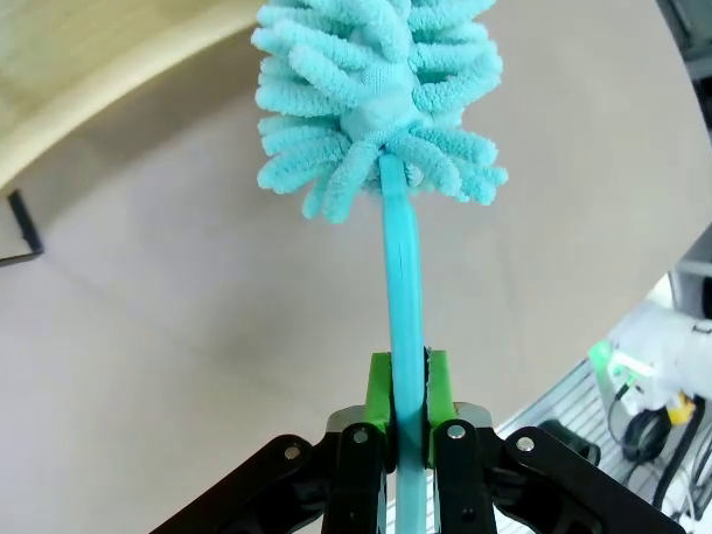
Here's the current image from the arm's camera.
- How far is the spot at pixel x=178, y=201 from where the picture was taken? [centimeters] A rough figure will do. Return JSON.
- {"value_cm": 30}
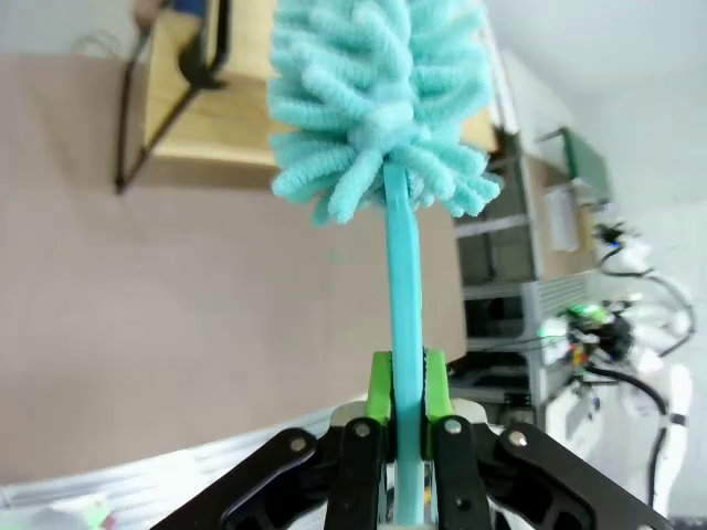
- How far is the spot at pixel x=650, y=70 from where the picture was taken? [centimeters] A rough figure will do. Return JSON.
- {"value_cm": 209}
